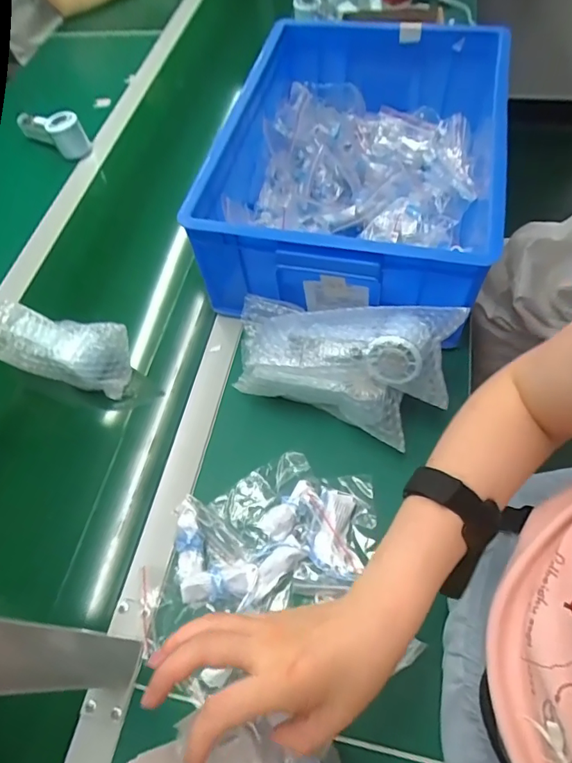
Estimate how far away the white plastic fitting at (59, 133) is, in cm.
85.5
